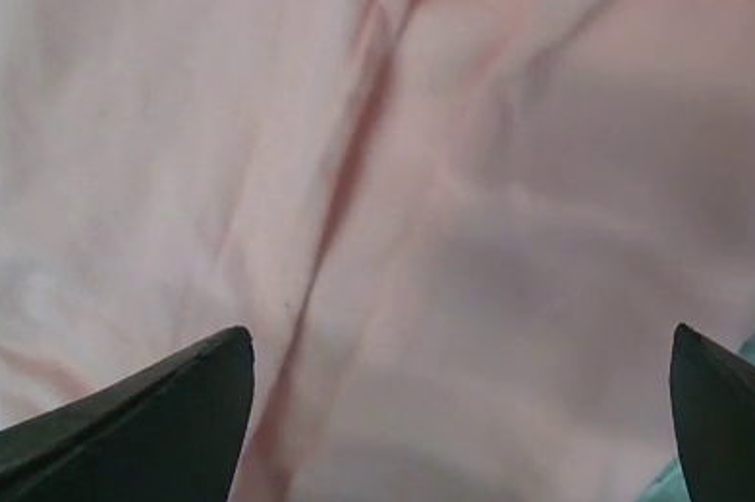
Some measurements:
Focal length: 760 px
How much approach distance remains between the fingertips and the salmon-pink cloth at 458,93? In centimetres, please. Format: JSON
Answer: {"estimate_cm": 7.1}
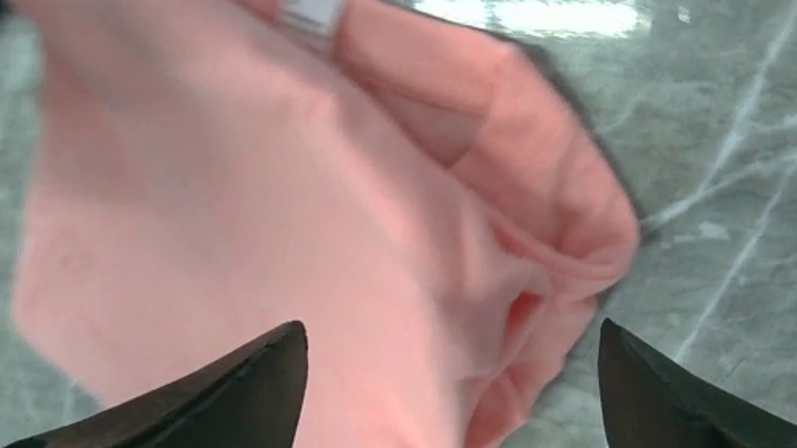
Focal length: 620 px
How much approach distance remains between the fingertips and the salmon-pink cloth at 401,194? In centimetres, please. Format: JSON
Answer: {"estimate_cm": 5.3}
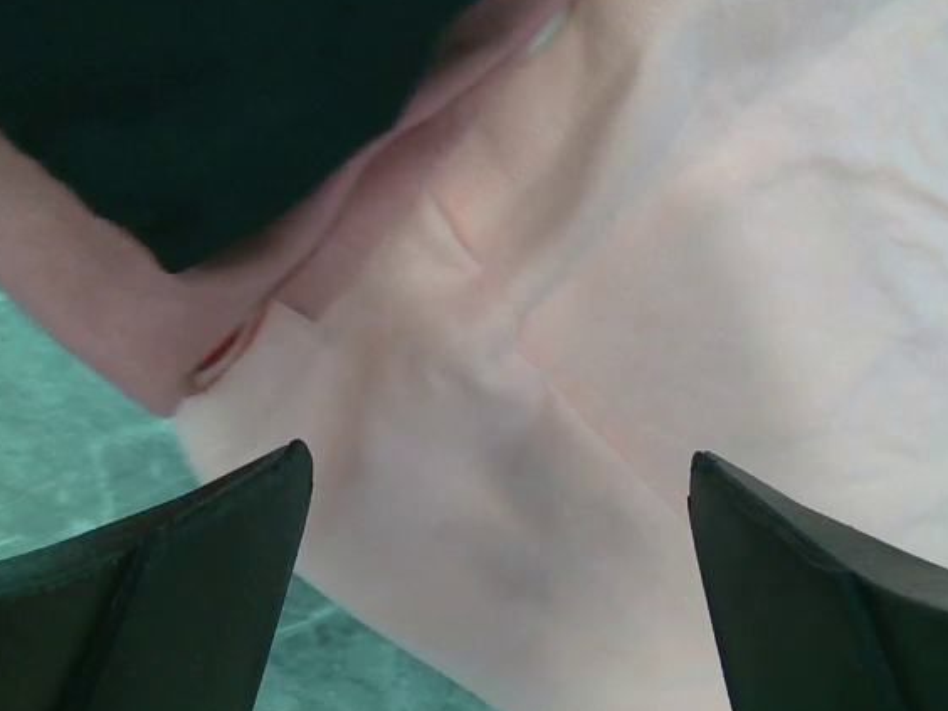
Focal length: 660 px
How much approach distance remains between the fingertips and the black t-shirt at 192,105? In centimetres, please. Format: JSON
Answer: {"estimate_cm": 2.0}
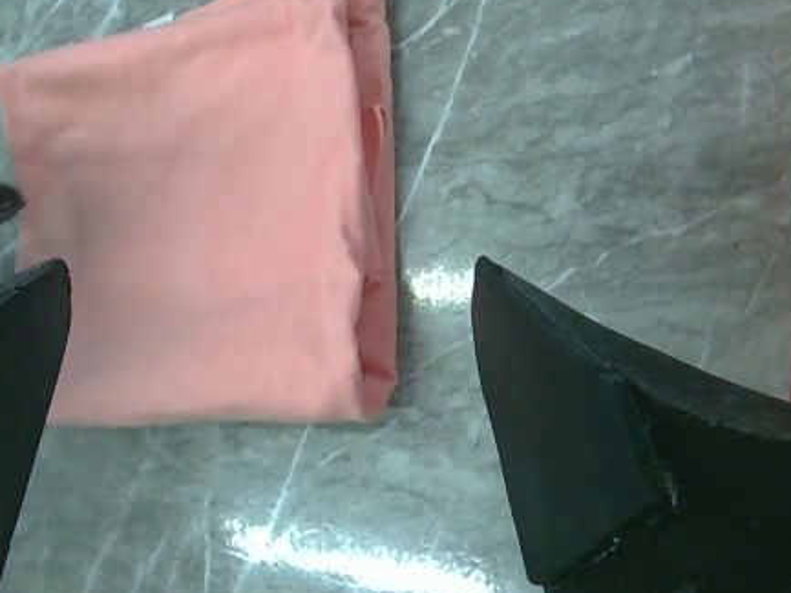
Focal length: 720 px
How much approach distance remains between the fingertips and the salmon-pink cloth at 207,163? In centimetres, please. Format: JSON
Answer: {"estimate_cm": 18.2}
